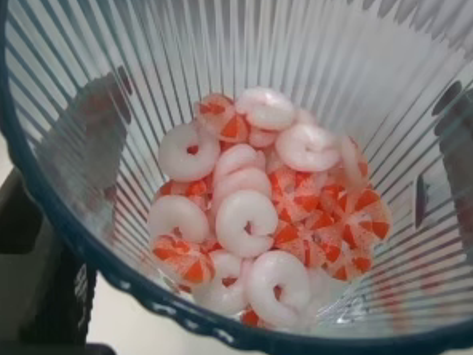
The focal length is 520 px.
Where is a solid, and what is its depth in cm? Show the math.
Position in the image: (264, 221)
Endpoints: (218, 238), (274, 210)
Apparent size = sqrt((274 - 218)**2 + (238 - 210)**2) = 63 px
Actual size ~ 1.5 cm
Depth = focal length * actual size / apparent size = 520 * 1.5 / 63 = 12.4 cm
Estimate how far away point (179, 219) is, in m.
0.130
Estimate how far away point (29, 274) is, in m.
0.074
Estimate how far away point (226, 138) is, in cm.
13.8
